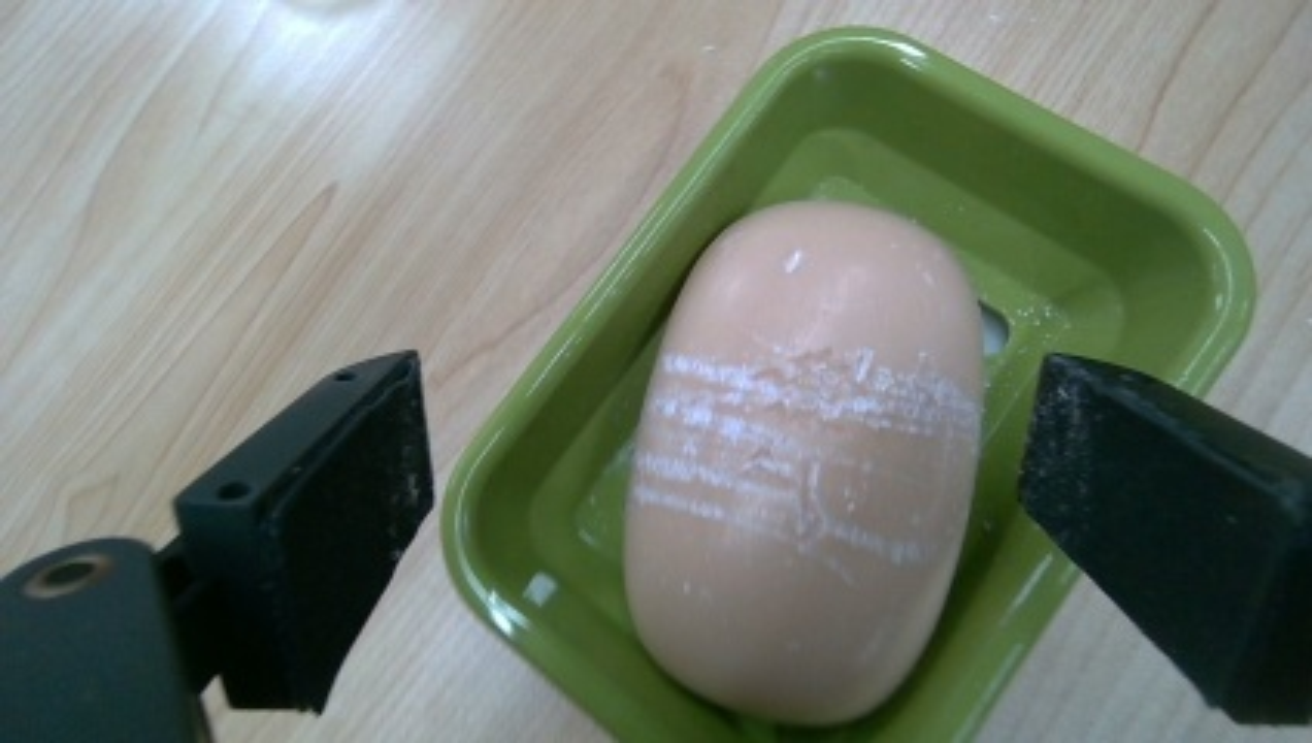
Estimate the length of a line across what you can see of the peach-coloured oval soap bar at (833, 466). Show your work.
Actual size: about 5.5 cm
Edges: (638, 427), (972, 494)
Size in the image = sqrt((972 - 638)^2 + (494 - 427)^2) = 341 px
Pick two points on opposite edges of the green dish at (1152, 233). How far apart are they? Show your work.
Actual size: about 9.2 cm
Edges: (612, 263), (1075, 579)
Size in the image = sqrt((1075 - 612)^2 + (579 - 263)^2) = 561 px
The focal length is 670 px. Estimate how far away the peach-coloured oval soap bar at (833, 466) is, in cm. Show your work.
Depth = focal length * actual size / size in the image = 670 * 5.5 / 341 = 10.8 cm
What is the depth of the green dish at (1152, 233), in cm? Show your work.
Depth = focal length * actual size / size in the image = 670 * 9.2 / 561 = 11.0 cm
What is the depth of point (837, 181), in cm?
14.8
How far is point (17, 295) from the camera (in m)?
0.186
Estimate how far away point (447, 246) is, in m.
0.168
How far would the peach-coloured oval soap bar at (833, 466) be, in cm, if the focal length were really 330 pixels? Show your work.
Depth = focal length * actual size / size in the image = 330 * 5.5 / 341 = 5.3 cm
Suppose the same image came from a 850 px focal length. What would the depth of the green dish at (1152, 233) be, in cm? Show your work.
Depth = focal length * actual size / size in the image = 850 * 9.2 / 561 = 13.9 cm
